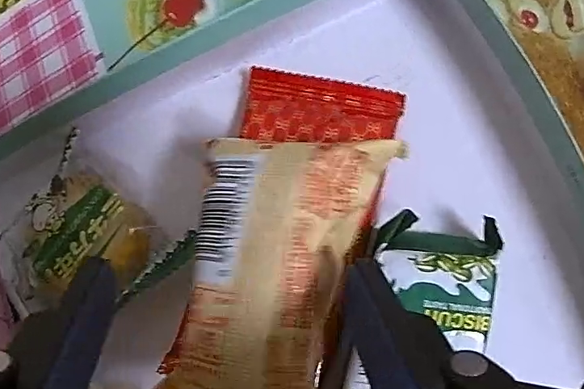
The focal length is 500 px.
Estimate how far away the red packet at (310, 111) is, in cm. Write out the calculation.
Real size ~ 5.7 cm
Edge pixels: (246, 101), (395, 126)
Size in the image = sqrt((395 - 246)**2 + (126 - 101)**2) = 151 px
Distance from the camera = focal length * real size / size in the image = 500 * 5.7 / 151 = 18.9 cm
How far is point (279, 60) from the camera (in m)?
0.199
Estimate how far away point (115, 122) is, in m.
0.209
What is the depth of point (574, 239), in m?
0.139
